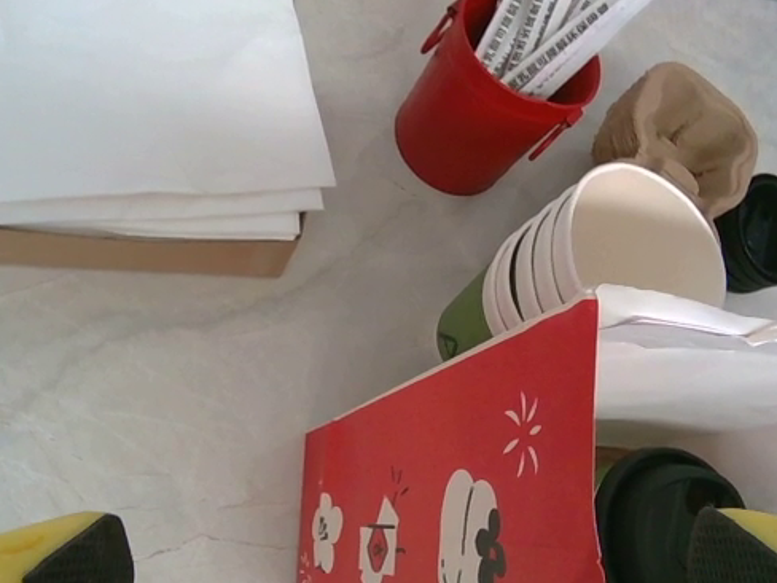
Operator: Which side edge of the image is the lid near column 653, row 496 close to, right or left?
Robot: Right
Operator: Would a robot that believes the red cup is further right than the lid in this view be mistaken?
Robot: Yes
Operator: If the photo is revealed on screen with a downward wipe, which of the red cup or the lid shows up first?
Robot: The red cup
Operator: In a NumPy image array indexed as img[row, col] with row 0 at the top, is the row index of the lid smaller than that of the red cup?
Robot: No
